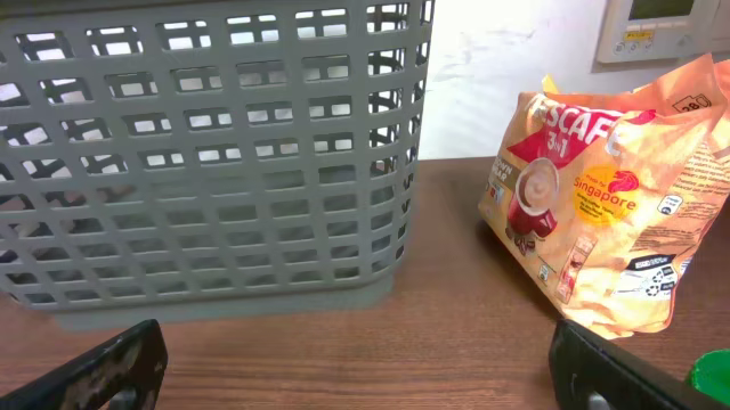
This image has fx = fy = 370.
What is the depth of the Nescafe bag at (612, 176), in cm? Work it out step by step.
Physical span ≈ 17.9 cm
Endpoints: (560, 313), (647, 84)
Apparent span = sqrt((647 - 560)^2 + (313 - 84)^2) = 245 px
Depth = focal length * physical span / apparent span = 370 * 17.9 / 245 = 27.0 cm
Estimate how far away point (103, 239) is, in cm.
26.3
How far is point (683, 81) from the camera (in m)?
0.228
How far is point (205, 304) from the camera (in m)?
0.315
